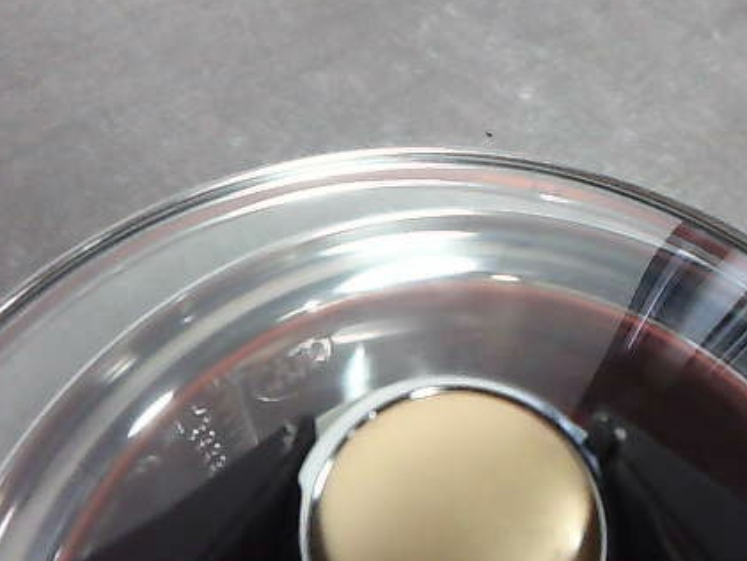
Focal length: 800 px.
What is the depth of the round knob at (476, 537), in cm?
10.1
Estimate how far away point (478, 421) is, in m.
0.108
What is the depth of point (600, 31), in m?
0.502
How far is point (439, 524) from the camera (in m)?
0.101
